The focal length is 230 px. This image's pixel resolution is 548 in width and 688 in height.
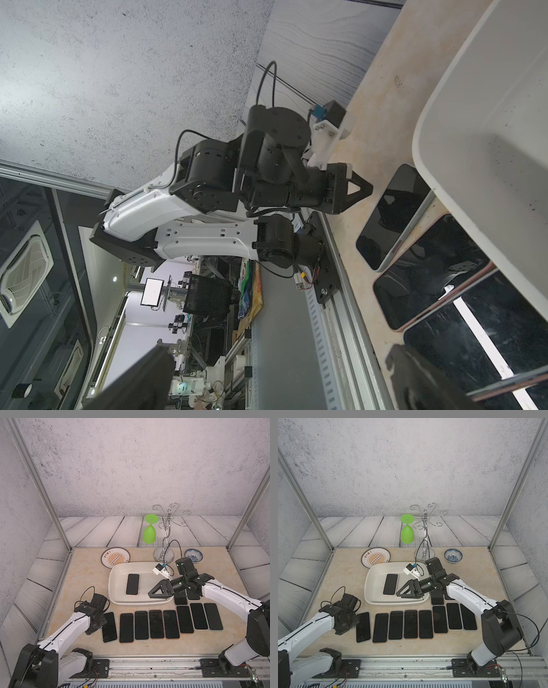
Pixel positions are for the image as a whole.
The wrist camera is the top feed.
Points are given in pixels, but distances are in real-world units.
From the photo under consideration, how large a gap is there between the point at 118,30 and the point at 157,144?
8.84 inches

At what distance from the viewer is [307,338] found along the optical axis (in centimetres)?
45.3

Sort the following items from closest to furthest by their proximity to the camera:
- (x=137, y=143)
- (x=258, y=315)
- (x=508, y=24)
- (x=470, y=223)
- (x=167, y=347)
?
(x=167, y=347) → (x=470, y=223) → (x=508, y=24) → (x=137, y=143) → (x=258, y=315)

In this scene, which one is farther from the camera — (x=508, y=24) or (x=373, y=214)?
(x=373, y=214)

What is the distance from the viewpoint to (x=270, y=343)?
597 millimetres

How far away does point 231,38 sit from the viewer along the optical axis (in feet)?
1.64

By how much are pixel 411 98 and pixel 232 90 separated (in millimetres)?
384

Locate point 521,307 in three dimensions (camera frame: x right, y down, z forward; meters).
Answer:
(0.211, 0.081, 0.185)

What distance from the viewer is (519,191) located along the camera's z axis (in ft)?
0.67

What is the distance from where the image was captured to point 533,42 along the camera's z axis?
0.672 ft

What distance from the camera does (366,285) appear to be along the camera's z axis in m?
0.35

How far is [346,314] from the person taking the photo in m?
0.37

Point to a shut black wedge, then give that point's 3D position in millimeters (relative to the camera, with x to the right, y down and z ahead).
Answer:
[365, 187], at (140, -24, 347)

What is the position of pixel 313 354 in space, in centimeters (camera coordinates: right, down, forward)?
(7.4, 26.6, 42.4)

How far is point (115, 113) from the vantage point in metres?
0.58

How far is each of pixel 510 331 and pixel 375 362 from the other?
16.7cm

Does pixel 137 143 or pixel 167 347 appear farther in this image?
pixel 137 143

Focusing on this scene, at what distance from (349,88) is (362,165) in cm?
23.6
